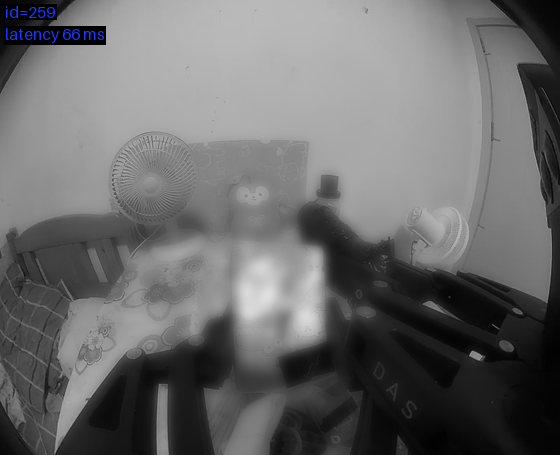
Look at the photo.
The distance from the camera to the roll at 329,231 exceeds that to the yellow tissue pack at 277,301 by 0.050 m.
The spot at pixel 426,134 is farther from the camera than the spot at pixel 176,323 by 0.361 m.
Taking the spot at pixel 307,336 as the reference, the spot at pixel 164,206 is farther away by 0.325 m.
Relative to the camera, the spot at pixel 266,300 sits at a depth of 0.096 m.
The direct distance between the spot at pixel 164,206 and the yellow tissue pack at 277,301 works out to 0.428 m.
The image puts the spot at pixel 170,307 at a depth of 0.361 m.
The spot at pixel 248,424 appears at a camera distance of 0.152 m.
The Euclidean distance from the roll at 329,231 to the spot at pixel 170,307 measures 0.350 m.
